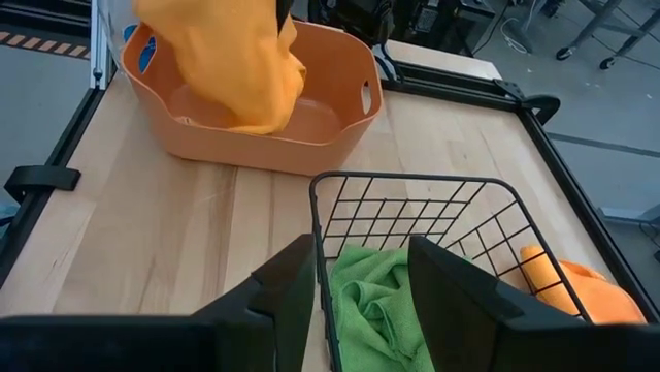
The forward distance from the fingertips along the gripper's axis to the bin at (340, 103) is 41.8 centimeters.
